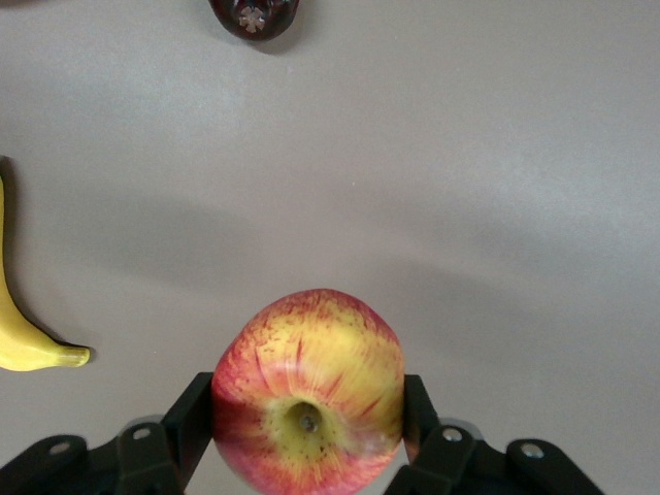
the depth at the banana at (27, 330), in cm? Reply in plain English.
Roughly 34.6 centimeters from the viewpoint.
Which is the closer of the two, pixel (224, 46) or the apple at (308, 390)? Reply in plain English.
That would be the apple at (308, 390).
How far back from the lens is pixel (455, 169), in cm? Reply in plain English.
The camera is 32.8 centimeters from pixel (455, 169).
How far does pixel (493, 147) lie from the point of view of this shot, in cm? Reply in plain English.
Looks like 32.4 centimeters.
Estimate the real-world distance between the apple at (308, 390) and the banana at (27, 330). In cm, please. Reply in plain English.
approx 34.2 centimeters
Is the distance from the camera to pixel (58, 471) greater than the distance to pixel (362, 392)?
no
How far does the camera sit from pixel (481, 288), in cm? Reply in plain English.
35.3 centimeters.
